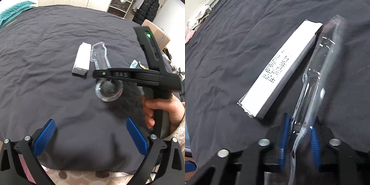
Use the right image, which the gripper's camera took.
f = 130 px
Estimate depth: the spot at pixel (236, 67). Looks like 21.5 cm.
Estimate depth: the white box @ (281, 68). Looks like 12.8 cm.
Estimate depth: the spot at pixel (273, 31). Looks like 19.9 cm.
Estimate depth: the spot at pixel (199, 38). Looks like 61.6 cm.
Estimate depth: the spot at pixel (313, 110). Looks like 10.9 cm.
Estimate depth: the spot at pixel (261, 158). Looks like 6.9 cm.
